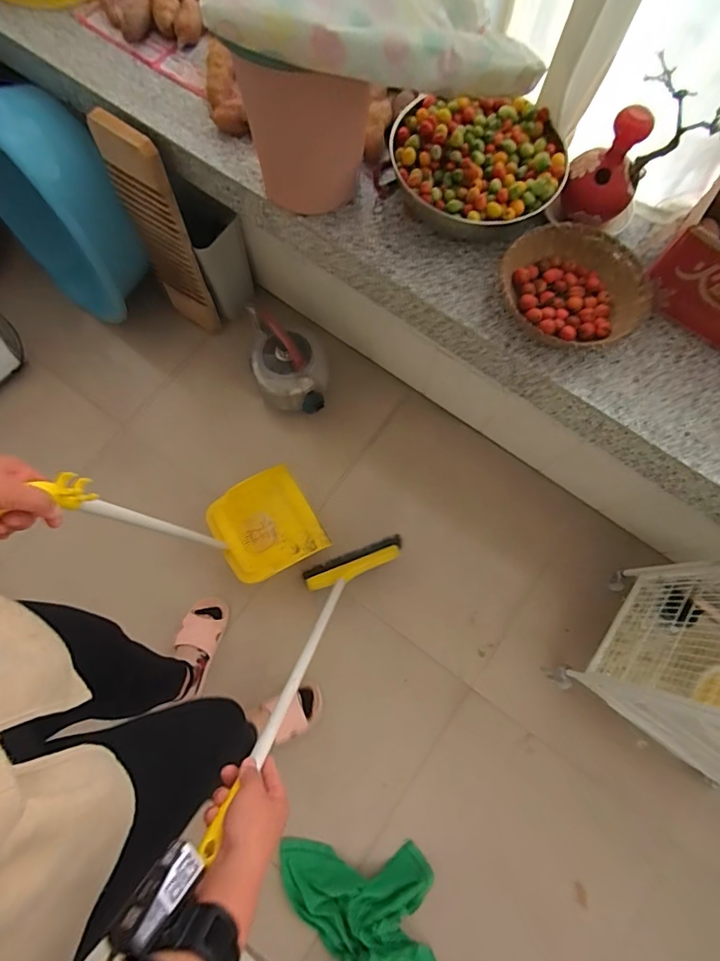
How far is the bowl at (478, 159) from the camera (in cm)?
83.4
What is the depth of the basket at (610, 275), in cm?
80.9
